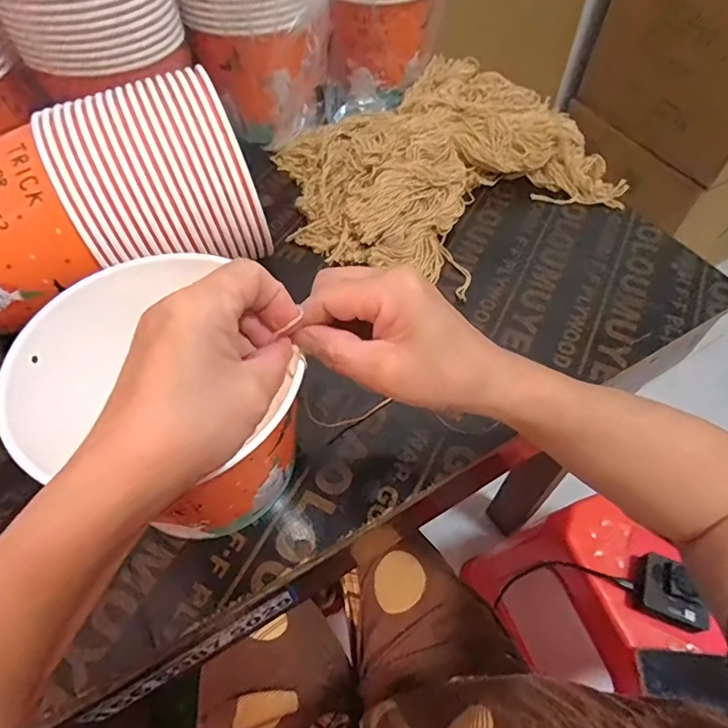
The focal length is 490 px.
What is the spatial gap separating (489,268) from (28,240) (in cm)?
40.5

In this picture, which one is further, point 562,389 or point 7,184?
point 7,184

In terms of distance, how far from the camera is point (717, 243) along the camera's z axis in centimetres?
162.3

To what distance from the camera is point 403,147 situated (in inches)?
20.59

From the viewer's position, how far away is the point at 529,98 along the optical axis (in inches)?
24.53

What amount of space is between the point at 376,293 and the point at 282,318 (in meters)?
0.05

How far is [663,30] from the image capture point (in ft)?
3.63

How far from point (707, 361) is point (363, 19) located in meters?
1.57

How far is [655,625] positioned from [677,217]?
1.10m

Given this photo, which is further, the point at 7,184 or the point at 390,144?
the point at 390,144

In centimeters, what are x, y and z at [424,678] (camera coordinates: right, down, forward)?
(6.0, 30.8, 48.0)

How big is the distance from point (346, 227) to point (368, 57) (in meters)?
0.26

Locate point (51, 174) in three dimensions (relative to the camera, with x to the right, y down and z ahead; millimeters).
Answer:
(-224, -136, 352)

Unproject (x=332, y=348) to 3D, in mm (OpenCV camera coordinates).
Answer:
(-17, -8, 262)

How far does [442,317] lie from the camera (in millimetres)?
253

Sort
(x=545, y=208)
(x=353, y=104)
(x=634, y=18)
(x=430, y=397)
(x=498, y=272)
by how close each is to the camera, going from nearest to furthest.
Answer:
(x=430, y=397) → (x=498, y=272) → (x=545, y=208) → (x=353, y=104) → (x=634, y=18)

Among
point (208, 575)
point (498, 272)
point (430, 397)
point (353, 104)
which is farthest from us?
point (353, 104)

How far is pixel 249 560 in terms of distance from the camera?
34.5 cm

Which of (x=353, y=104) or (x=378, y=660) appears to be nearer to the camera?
(x=378, y=660)

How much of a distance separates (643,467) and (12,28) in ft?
2.05

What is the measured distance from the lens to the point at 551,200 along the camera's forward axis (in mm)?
568

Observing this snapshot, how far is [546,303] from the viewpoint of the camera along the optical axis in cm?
48.5

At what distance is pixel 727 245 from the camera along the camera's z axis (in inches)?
62.46
